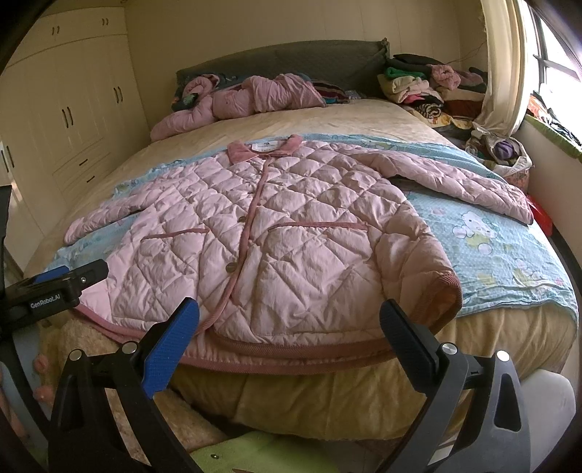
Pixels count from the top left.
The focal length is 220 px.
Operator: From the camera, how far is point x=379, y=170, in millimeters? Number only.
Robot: 445
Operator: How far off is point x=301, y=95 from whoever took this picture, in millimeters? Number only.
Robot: 1262
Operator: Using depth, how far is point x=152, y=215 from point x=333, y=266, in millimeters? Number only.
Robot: 375
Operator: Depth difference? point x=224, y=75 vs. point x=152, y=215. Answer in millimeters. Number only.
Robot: 1143
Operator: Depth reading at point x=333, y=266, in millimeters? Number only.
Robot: 254
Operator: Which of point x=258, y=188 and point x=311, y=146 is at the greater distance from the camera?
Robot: point x=311, y=146
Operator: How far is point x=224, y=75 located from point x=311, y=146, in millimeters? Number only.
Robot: 1650
